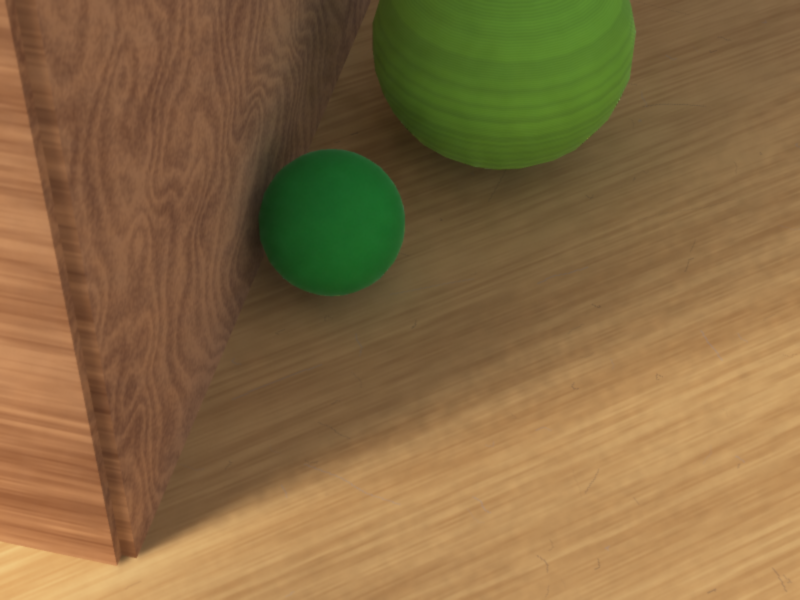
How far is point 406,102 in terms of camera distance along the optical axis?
0.514 metres

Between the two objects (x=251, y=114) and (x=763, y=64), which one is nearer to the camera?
(x=251, y=114)

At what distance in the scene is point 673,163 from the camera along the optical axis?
21.59 inches

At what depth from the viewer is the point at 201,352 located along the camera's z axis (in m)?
0.468

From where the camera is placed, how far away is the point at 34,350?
383mm

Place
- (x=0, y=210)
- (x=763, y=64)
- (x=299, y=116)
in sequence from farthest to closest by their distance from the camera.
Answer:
(x=763, y=64), (x=299, y=116), (x=0, y=210)

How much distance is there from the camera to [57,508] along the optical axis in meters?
0.427

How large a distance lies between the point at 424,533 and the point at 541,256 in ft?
0.359

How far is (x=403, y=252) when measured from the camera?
20.46 inches

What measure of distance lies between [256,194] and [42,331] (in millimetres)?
130

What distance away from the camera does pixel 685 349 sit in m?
0.493

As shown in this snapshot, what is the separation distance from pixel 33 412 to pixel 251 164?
0.379ft

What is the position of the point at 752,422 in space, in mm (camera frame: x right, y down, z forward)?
(98, 34, 474)

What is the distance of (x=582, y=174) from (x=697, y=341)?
7.7 cm

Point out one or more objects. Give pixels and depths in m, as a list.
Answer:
- ball (331, 222): 0.476 m

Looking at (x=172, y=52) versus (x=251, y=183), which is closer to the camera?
(x=172, y=52)

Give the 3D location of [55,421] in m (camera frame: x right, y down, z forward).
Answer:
(-0.081, 0.029, 0.401)

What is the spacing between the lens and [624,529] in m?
0.449
